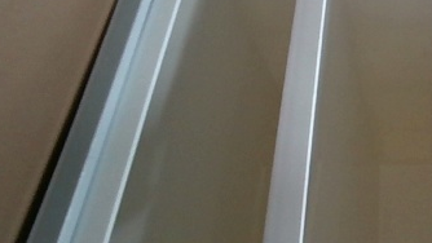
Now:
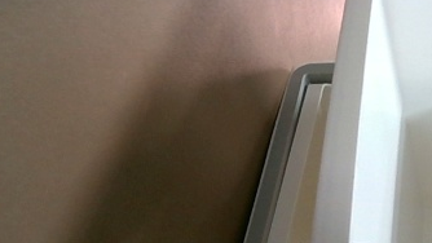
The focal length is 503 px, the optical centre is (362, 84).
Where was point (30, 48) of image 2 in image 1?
out of view
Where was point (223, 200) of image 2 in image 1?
[7, 58]
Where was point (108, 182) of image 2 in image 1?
out of view
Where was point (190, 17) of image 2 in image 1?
out of view
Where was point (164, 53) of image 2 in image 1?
out of view
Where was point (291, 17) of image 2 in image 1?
out of view
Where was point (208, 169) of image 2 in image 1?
out of view
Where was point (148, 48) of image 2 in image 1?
out of view
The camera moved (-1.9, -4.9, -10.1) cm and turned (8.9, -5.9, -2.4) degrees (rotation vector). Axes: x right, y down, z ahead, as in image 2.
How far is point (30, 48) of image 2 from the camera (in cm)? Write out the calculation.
Same point in image 1: out of view, so can't triangulate
Depth by eye ≈ 14.2 cm
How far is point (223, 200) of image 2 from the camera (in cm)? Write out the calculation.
Same point in image 1: (7, 58)
Lens distortion: small
Corrected for the turn = (7, 58) rotated by (-8.9, 5.9, 2.4) degrees = (79, 123)
Parallax in x = 79 - 223 = -144 px
Pixels from centre = 79 - 362 = -283 px
Depth = (focal length · move right - pixels from centre · move ahead) / parallax = (503 · (-1.9) - (-283) · (-10.1)) / (-144) = (-955.7 - 2858.3) / (-144) = -3814 / (-144) = 26.5 cm
